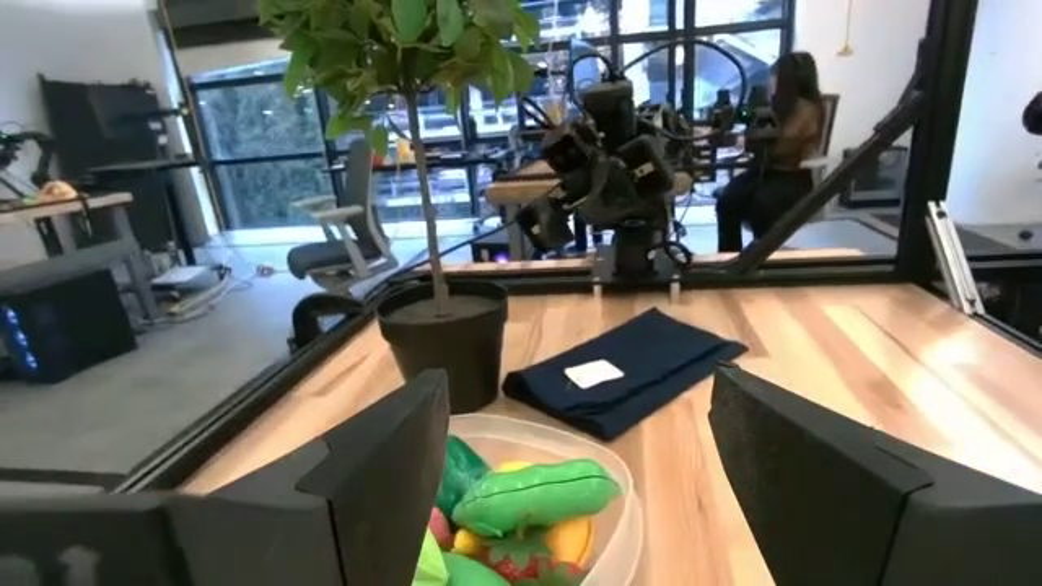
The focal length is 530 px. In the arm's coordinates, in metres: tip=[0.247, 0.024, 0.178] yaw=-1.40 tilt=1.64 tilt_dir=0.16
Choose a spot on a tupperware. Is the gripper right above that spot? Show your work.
Tupperware: at (629, 497)
Where the gripper would land: below the image
Offset right in the image ≈ 0.035 m
Offset up in the image ≈ 0.141 m
Image right, in the arm's axes = (cos(yaw), sin(yaw)) = (cos(-1.40), sin(-1.40)) = (0.170, -0.985)
Image up, in the arm's axes = (-sin(yaw), cos(yaw)) = (0.985, 0.170)
Move = offset right × image right + offset up × image up = 0.035 × (0.170, -0.985) + 0.141 × (0.985, 0.170) = (0.145, -0.011) m
Goal = tip + move = (0.247, 0.024) + (0.145, -0.011) = (0.392, 0.013) m
Distance to move = √(0.145² + (-0.011)²) = 0.145 m
Lined up (within 0.02 m)? 0.145 ≥ 0.02, so no
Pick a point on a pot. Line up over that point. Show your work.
Pot: at (443, 336)
Where the gripper would land: below the image
Offset right in the image ≈ -0.085 m
Offset up in the image ≈ 0.307 m
Image right, in the arm's axes = (cos(yaw), sin(yaw)) = (cos(-1.40), sin(-1.40)) = (0.170, -0.985)
Image up, in the arm's axes = (-sin(yaw), cos(yaw)) = (0.985, 0.170)
Move = offset right × image right + offset up × image up = -0.085 × (0.170, -0.985) + 0.307 × (0.985, 0.170) = (0.288, 0.136) m
Goal = tip + move = (0.247, 0.024) + (0.288, 0.136) = (0.535, 0.160) m
Distance to move = √(0.288² + 0.136²) = 0.318 m
Lined up already (within 0.02 m)? 0.318 ≥ 0.02, so no
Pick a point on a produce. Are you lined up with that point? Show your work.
Produce: at (538, 489)
Where the gripper would land: below the image
Offset right in the image ≈ -0.012 m
Offset up in the image ≈ 0.141 m
Image right, in the arm's axes = (cos(yaw), sin(yaw)) = (cos(-1.40), sin(-1.40)) = (0.170, -0.985)
Image up, in the arm's axes = (-sin(yaw), cos(yaw)) = (0.985, 0.170)
Move = offset right × image right + offset up × image up = -0.012 × (0.170, -0.985) + 0.141 × (0.985, 0.170) = (0.137, 0.036) m
Goal = tip + move = (0.247, 0.024) + (0.137, 0.036) = (0.384, 0.060) m
Distance to move = √(0.137² + 0.036²) = 0.142 m
Lined up (within 0.02 m)? 0.142 ≥ 0.02, so no
